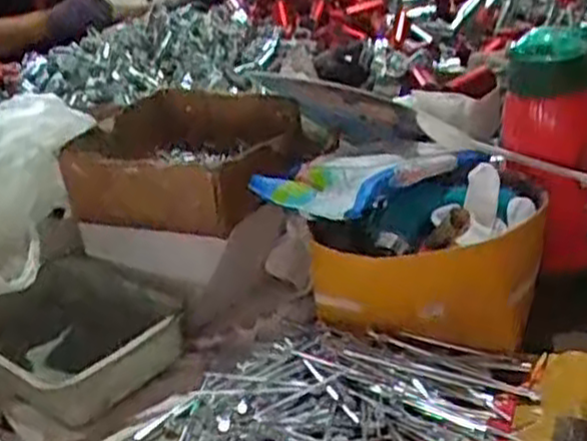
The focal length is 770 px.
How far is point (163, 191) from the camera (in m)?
0.631
